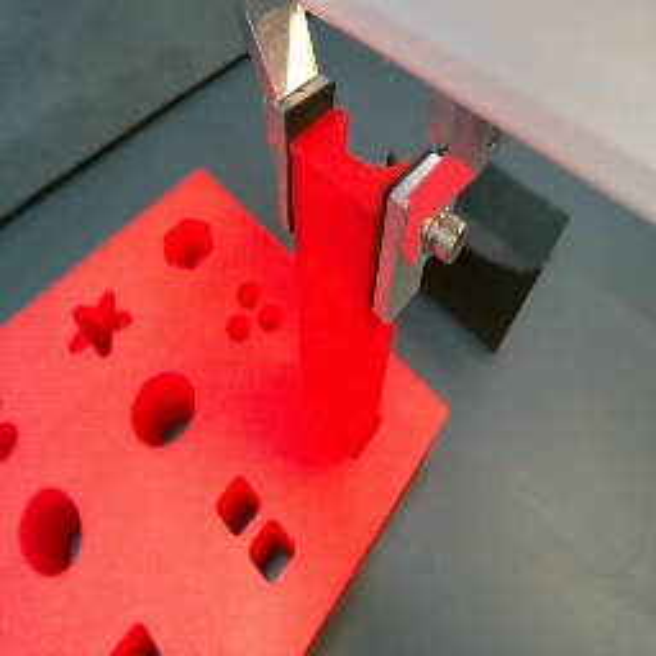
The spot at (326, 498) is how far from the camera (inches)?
Estimated at 8.0 in.

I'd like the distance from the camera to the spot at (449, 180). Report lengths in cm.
Around 9.7 cm.

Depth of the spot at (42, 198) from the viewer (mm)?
Approximately 363 mm.

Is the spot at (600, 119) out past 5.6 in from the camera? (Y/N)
N

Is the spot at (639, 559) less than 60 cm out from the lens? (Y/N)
Y

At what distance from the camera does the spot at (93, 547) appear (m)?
That's 0.190 m.

